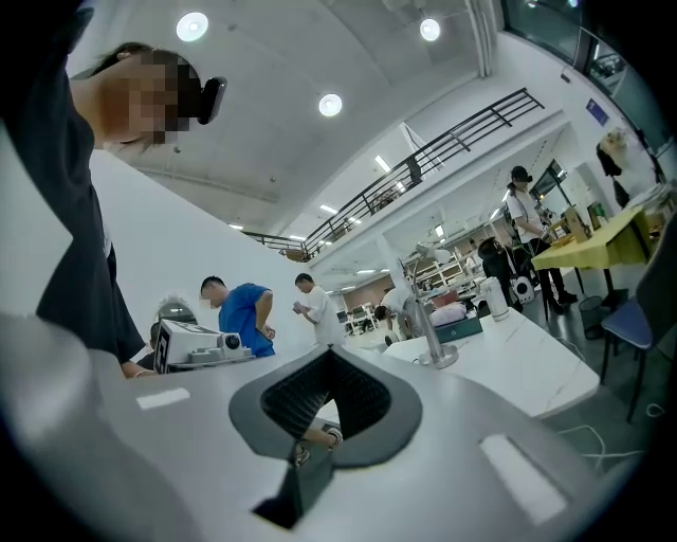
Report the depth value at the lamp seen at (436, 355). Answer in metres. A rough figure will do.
0.45 m
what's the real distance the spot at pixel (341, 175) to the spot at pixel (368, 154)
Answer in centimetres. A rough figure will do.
120 cm
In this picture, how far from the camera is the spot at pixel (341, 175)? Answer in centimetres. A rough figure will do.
528 cm
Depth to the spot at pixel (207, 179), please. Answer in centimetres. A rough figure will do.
408 cm
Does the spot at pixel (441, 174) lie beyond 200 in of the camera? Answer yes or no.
no
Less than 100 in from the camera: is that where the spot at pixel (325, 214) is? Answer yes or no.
no
